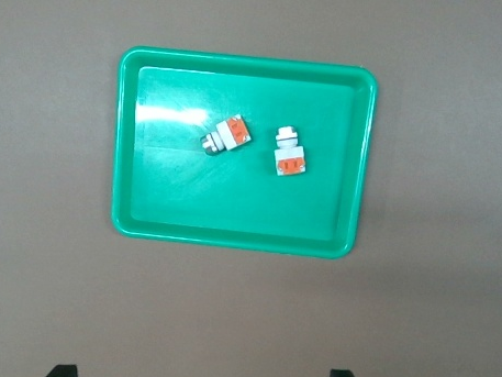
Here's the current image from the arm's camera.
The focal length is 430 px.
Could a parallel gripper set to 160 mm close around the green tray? no
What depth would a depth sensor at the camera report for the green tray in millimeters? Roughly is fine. 606 mm
